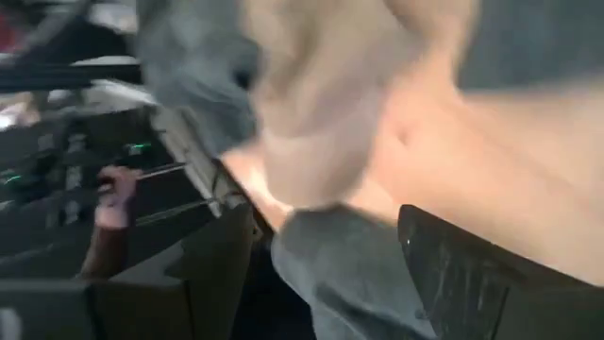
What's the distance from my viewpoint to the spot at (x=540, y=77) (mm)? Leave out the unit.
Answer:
171
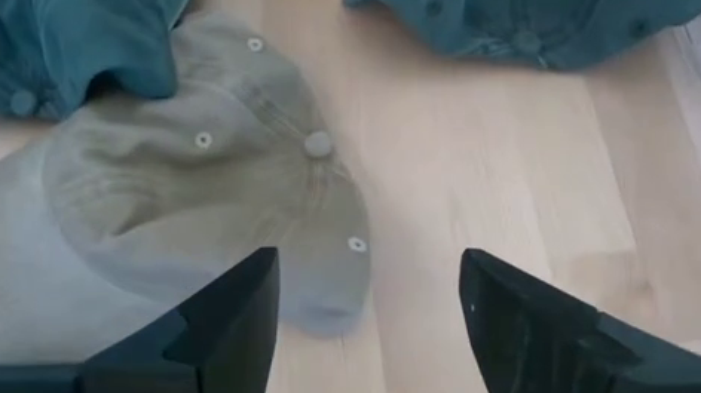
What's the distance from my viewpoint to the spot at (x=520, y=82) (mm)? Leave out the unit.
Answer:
294
